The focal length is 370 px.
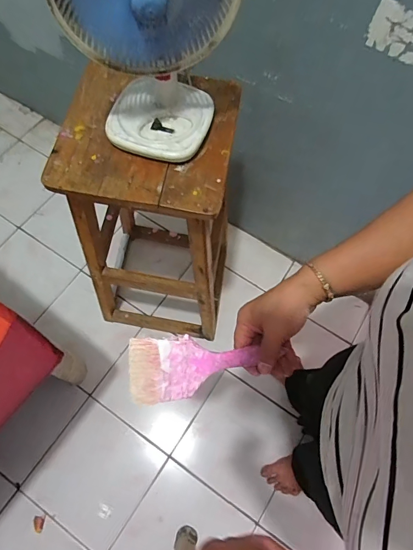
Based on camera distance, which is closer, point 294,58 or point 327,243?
point 294,58

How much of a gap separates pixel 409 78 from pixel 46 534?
1.298m

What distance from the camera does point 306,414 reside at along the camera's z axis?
1.035m

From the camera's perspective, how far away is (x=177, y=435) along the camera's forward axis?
107.4 cm

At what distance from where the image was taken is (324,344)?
1.163 meters

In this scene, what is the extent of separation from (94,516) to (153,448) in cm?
21.8

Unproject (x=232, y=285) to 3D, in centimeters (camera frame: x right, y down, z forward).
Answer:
(8.7, 3.4, 124.4)

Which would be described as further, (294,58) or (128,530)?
(128,530)

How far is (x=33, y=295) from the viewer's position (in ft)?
3.971

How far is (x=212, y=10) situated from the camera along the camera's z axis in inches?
18.34

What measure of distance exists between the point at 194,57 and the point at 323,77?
336 mm

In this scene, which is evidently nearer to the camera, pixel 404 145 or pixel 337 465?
pixel 337 465

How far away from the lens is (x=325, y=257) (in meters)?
0.399

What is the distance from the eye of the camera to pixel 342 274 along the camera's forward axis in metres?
0.388

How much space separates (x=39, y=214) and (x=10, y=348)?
810 millimetres

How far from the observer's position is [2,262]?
1247 mm

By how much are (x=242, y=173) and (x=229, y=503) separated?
913 mm

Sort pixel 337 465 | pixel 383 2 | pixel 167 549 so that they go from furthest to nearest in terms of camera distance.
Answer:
pixel 167 549 → pixel 383 2 → pixel 337 465

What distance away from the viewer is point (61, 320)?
1.144m

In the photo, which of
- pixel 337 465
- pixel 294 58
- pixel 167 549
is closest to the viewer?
pixel 337 465

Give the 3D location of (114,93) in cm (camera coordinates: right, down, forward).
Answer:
(-16.0, -31.7, 65.1)

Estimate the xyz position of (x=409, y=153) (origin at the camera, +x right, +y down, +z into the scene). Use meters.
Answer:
(0.417, -0.249, 0.766)

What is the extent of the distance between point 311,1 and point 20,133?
127.6 centimetres
